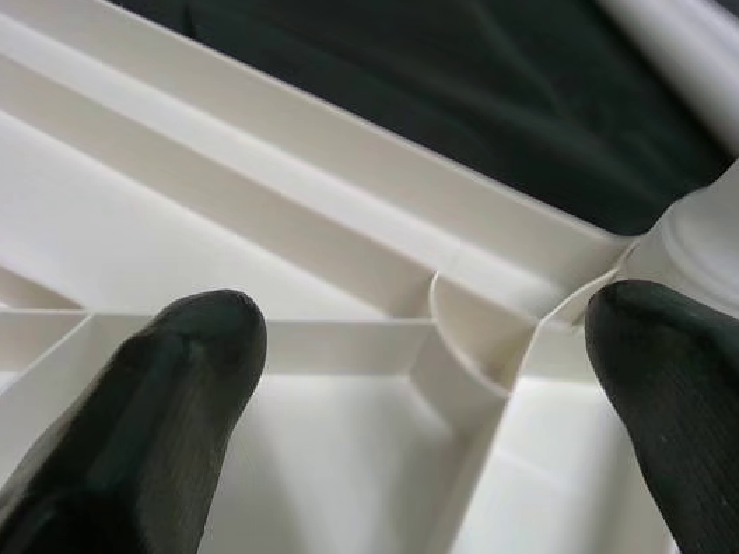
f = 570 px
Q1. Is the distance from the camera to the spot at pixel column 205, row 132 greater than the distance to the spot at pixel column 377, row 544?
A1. Yes.

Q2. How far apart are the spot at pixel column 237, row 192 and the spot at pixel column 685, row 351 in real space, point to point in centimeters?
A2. About 18.0 cm.

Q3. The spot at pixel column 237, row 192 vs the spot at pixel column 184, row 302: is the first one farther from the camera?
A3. Yes.

